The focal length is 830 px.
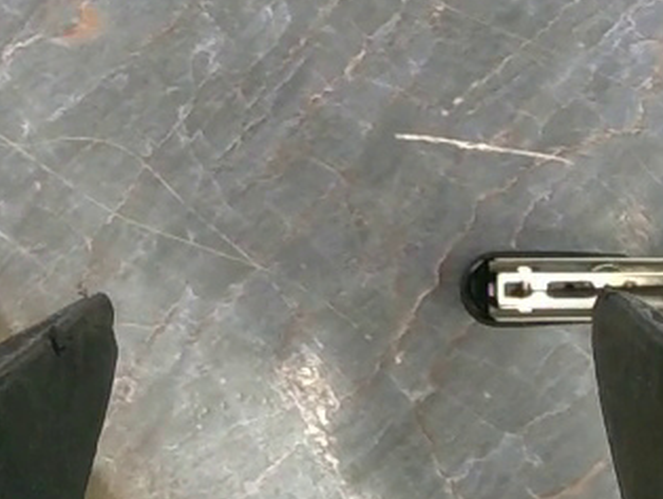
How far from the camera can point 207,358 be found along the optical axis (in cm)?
32.9

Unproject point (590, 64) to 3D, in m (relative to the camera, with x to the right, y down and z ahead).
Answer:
(0.102, -0.073, 0.321)

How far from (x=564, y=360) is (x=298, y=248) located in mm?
113

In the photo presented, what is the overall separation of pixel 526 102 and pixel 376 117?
59 mm

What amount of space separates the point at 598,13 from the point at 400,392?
0.17 m

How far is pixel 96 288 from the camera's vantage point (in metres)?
0.33

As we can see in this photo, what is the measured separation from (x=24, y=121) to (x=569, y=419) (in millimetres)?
245

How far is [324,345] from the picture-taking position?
326 millimetres

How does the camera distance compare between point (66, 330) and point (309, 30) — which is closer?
point (66, 330)

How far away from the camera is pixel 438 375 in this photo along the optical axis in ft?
1.06

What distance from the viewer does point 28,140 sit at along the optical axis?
0.33m

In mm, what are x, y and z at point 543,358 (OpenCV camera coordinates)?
(83, 42, 322)

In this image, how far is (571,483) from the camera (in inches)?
12.67

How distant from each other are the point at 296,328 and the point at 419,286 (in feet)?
0.17

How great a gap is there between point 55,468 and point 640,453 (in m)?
0.09

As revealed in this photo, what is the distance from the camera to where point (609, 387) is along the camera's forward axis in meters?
0.14

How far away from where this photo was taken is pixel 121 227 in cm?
33.0

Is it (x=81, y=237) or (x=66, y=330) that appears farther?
(x=81, y=237)

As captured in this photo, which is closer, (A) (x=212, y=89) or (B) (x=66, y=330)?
(B) (x=66, y=330)

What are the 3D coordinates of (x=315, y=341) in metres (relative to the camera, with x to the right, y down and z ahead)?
(-0.006, 0.036, 0.327)

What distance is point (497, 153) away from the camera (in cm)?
32.3
